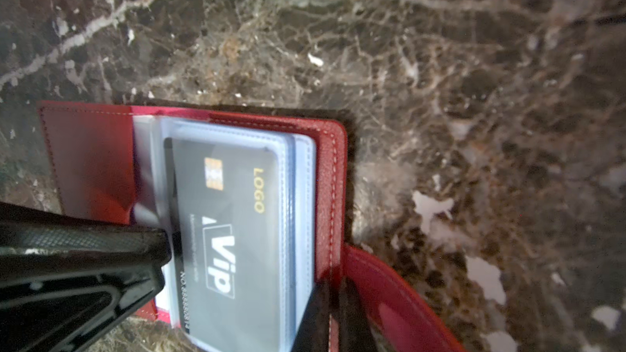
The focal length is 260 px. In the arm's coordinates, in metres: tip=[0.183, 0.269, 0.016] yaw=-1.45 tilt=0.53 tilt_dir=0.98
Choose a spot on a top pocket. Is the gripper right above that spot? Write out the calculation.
Top pocket: at (235, 224)
Spot straight below the gripper: (334, 284)
Error right in the image ≈ -0.035 m
Error up in the image ≈ 0.022 m
Image right, in the arm's axes = (cos(yaw), sin(yaw)) = (cos(-1.45), sin(-1.45)) = (0.121, -0.993)
Image up, in the arm's axes = (-sin(yaw), cos(yaw)) = (0.993, 0.121)
Move = error right * image right + error up * image up = -0.035 * (0.121, -0.993) + 0.022 * (0.993, 0.121) = (0.018, 0.037) m
Goal = tip + move = (0.183, 0.269) + (0.018, 0.037) = (0.201, 0.306) m
Distance to move = sqrt(0.018^2 + 0.037^2) = 0.041 m
Lined up (within 0.02 m)? 0.041 >= 0.02, so no
